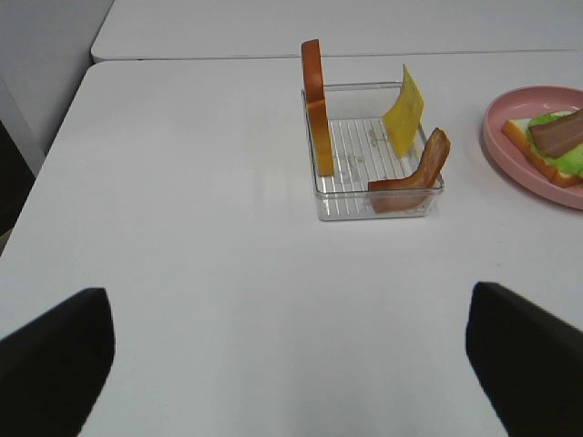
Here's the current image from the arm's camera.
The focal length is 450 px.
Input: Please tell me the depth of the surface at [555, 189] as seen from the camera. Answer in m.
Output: 0.482 metres.
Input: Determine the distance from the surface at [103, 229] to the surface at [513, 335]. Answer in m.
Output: 0.458 metres.
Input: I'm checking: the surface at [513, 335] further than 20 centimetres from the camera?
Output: No.
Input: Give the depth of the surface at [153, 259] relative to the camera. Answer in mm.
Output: 459 millimetres.
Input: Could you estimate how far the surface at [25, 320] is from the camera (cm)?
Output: 41.5 centimetres.
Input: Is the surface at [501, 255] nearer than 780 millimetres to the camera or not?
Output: Yes.
